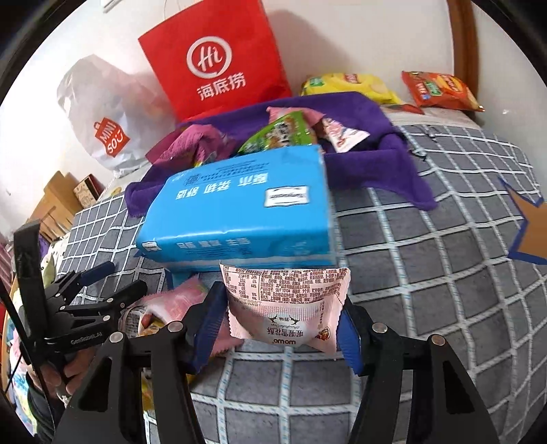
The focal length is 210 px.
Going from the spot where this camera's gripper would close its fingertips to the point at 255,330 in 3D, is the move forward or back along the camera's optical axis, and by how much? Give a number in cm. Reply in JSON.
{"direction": "back", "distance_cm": 2.9}

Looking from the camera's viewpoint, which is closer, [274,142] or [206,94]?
[274,142]

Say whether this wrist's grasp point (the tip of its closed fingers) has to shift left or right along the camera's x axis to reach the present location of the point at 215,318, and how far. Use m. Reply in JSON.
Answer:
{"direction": "left", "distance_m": 0.029}

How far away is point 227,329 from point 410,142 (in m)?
0.283

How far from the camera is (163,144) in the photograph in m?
0.212

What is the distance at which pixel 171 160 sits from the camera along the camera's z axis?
21.3cm

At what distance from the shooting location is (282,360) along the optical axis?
11.9 centimetres

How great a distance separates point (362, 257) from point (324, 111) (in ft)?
0.848

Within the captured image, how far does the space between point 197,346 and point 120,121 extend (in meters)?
0.458

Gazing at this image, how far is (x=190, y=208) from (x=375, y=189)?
166mm

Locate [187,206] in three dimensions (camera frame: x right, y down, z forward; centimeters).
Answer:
(-6.7, -1.9, 14.6)

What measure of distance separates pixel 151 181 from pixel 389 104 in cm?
42.0

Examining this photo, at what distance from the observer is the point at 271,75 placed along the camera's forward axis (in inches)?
11.15

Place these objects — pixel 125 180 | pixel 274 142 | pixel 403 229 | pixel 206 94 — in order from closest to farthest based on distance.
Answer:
1. pixel 403 229
2. pixel 274 142
3. pixel 206 94
4. pixel 125 180

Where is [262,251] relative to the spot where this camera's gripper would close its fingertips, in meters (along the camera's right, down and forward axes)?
(-0.011, -0.024, 0.007)

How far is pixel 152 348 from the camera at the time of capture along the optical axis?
57 mm

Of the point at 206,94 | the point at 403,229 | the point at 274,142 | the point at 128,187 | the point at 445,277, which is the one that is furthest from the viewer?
the point at 206,94

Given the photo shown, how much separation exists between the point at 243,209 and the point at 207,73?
32.5 cm

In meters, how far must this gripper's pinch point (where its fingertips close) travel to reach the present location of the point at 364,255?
0.071

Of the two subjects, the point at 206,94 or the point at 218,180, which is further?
the point at 206,94

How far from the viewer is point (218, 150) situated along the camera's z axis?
0.244 meters

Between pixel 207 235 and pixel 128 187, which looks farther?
pixel 128 187

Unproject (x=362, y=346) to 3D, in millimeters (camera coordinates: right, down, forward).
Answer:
(30, 41, 64)

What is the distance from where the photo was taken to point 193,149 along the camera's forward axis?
0.716 feet

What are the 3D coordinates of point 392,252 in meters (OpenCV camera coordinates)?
(0.089, 0.016, 0.145)

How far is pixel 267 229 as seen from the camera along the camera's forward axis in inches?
4.68

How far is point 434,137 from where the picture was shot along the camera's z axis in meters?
0.209
